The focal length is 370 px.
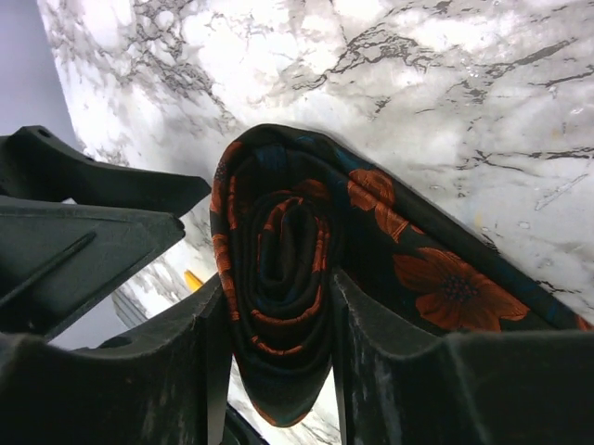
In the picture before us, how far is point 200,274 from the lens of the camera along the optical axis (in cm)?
31.2

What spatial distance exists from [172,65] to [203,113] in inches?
1.71

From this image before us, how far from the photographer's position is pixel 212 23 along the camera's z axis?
0.635 ft

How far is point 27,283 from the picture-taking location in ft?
0.483

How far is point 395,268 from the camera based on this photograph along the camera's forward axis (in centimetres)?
14.3

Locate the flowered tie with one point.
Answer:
(278, 250)

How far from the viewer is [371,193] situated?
0.143 m

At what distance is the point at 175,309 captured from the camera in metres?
0.097

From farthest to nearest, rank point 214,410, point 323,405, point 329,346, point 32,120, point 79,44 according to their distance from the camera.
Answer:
1. point 32,120
2. point 79,44
3. point 323,405
4. point 329,346
5. point 214,410

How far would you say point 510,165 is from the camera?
0.110 meters

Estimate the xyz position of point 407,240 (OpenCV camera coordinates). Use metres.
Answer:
(0.040, 0.006, 0.136)

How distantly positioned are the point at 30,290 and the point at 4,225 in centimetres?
2.9

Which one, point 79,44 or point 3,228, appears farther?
point 79,44

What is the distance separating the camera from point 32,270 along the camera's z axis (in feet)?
0.492

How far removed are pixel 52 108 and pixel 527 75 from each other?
564mm

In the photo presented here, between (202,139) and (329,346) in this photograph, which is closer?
(329,346)

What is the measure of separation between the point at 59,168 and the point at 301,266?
0.601ft

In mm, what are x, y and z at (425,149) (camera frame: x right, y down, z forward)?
(44, -27, 128)
